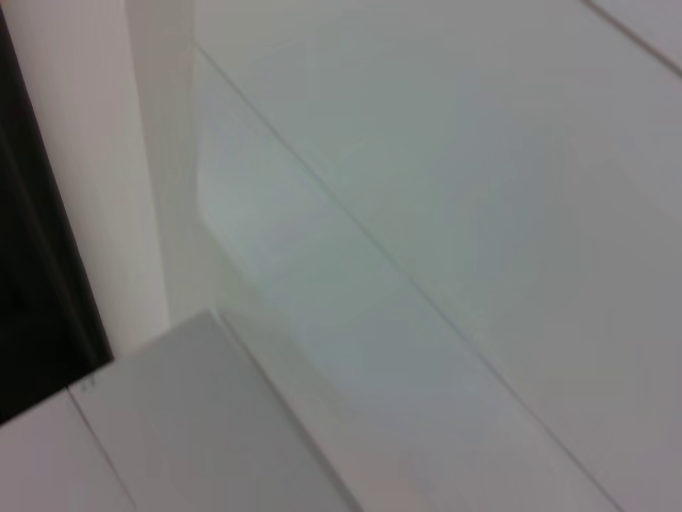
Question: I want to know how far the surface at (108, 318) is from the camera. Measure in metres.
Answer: 2.436 metres or so.

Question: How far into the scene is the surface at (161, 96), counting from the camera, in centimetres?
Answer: 98.3 centimetres.

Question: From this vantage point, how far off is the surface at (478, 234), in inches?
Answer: 22.3 inches or so.

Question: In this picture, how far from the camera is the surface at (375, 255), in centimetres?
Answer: 71.8 centimetres from the camera.

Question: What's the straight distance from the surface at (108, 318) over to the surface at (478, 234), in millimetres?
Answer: approx 2142 millimetres

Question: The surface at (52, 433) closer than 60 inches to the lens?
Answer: Yes.

